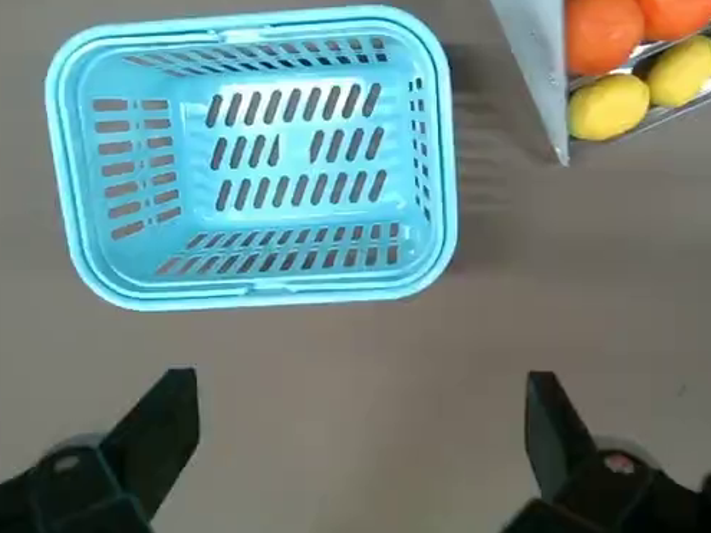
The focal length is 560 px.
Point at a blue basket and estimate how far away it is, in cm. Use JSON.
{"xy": [253, 158], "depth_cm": 62.2}
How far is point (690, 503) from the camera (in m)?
0.093
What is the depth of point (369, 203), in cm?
62.7
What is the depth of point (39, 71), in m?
0.610
